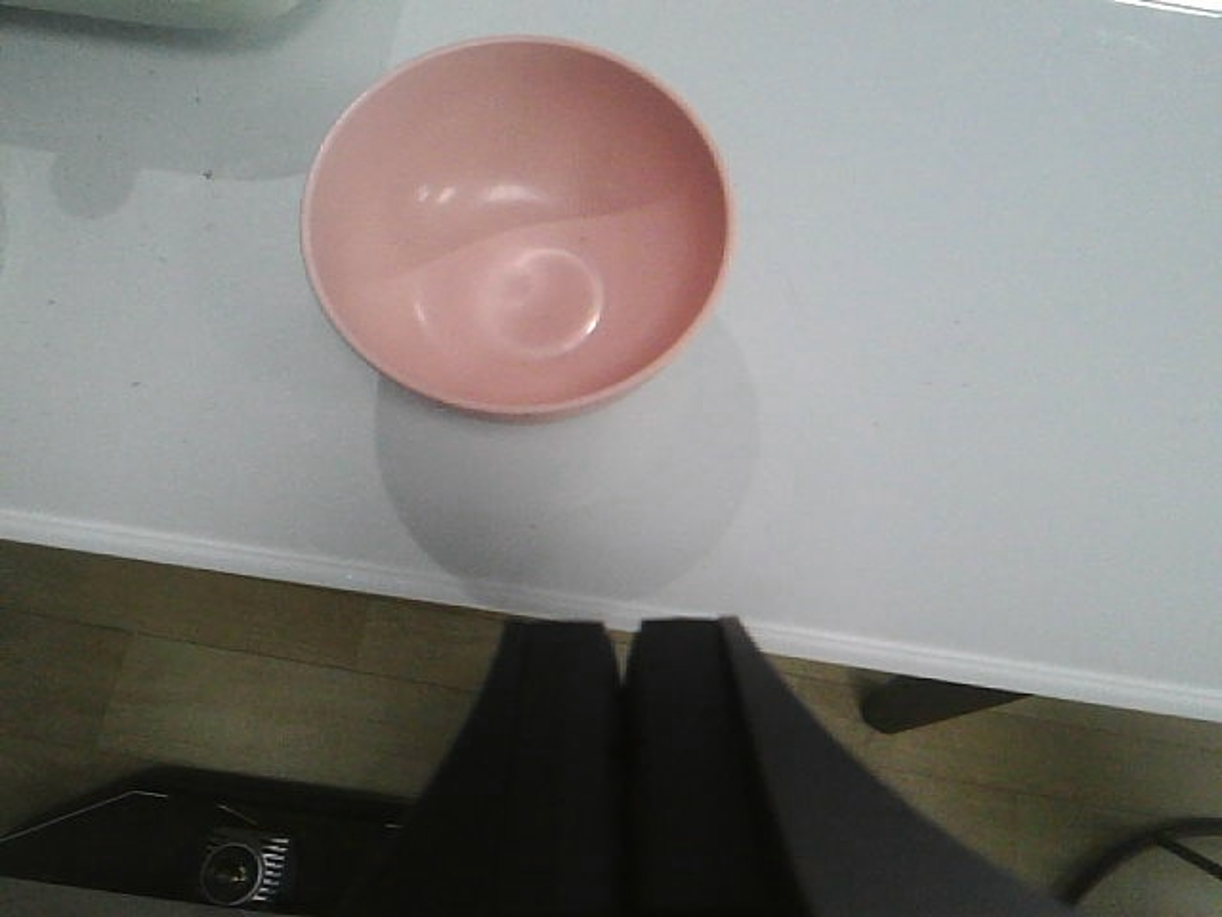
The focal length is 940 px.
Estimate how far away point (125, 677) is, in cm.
103.8
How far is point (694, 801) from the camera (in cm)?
8.0
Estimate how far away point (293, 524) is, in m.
0.323
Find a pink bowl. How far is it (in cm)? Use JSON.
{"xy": [516, 209], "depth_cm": 35.6}
